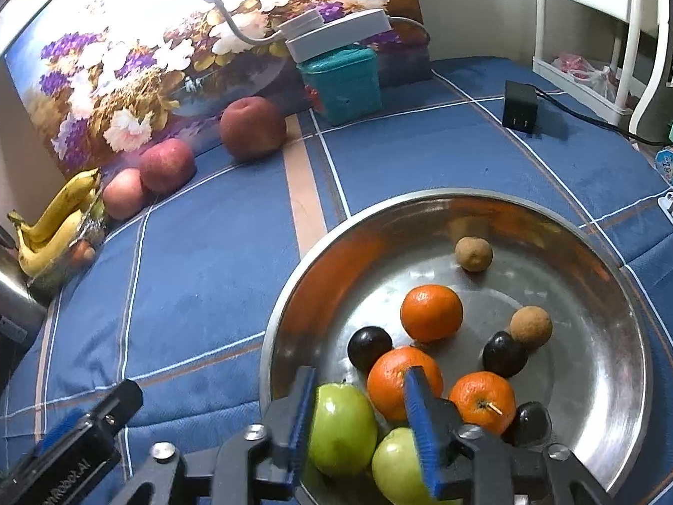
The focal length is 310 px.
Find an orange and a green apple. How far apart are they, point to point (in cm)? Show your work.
Orange: pixel (431, 313), depth ~ 15.9 cm
Green apple: pixel (343, 430), depth ~ 13.4 cm
Offset across the image ~ 7.1 cm
Depth offset = 15.9 - 13.4 = 2.5 cm
Distance = sqrt(offset across the image**2 + depth offset**2) = sqrt(7.1**2 + 2.5**2) = 7.5 cm
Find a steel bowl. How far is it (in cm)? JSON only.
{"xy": [460, 193], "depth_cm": 19.3}
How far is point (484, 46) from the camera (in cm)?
37.5
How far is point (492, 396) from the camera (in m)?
0.133
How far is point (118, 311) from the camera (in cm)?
24.7
